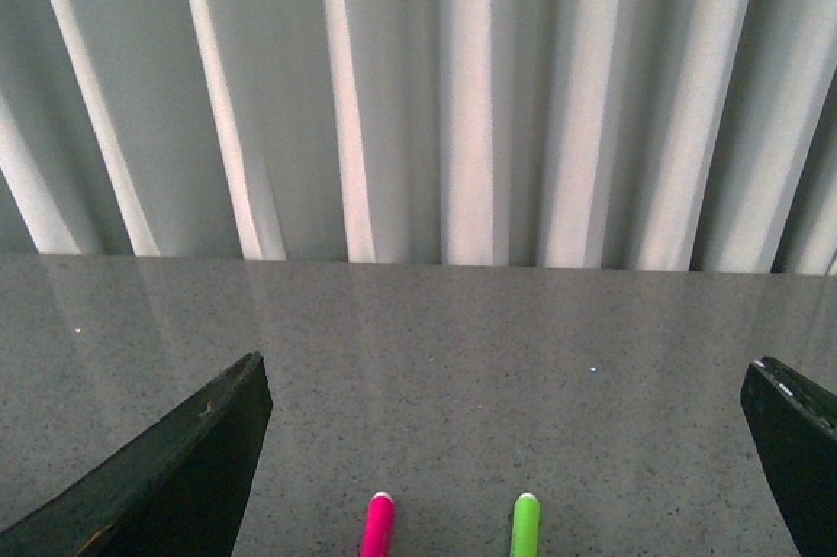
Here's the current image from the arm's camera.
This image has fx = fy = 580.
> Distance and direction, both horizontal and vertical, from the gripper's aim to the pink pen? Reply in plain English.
Move the gripper 5 centimetres left and 26 centimetres down.
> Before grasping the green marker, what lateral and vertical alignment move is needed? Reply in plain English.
Shift it 4 centimetres right and 26 centimetres down.
